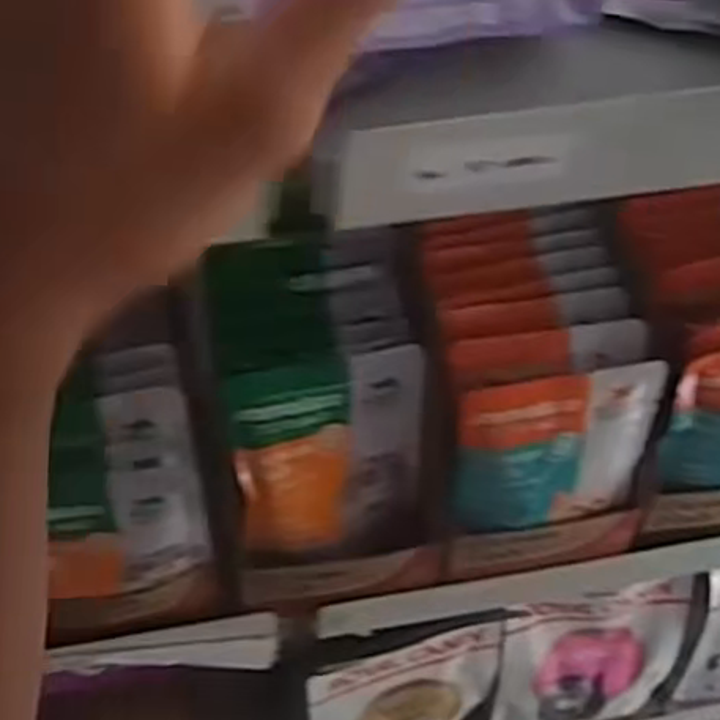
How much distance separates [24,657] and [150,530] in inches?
4.58

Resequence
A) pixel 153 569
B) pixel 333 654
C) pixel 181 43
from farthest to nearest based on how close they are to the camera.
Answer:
pixel 333 654
pixel 153 569
pixel 181 43

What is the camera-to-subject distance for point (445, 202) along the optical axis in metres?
0.311

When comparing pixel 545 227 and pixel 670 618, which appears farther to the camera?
pixel 670 618

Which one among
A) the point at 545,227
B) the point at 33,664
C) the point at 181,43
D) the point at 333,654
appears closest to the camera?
the point at 181,43

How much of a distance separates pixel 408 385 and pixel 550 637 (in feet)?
1.035

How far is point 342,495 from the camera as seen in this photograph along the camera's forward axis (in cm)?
48.9

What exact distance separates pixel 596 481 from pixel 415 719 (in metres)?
0.302

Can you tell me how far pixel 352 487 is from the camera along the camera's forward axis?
488 mm

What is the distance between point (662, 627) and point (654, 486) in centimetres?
25.3

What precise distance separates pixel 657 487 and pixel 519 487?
0.081m

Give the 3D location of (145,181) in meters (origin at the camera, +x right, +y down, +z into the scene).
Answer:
(-0.044, -0.037, 0.214)

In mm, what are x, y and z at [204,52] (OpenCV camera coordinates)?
(-32, -62, 212)

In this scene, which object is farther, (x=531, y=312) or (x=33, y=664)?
(x=531, y=312)

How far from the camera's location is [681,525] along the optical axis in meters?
0.532

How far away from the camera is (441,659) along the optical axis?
2.244 ft

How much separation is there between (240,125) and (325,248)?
0.279 metres

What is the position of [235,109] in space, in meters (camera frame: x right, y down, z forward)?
(-0.026, -0.051, 0.215)

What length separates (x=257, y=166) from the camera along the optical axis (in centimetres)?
22.4

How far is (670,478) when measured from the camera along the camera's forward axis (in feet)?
1.673

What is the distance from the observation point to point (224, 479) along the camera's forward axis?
18.14 inches

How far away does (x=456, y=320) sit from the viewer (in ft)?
1.548
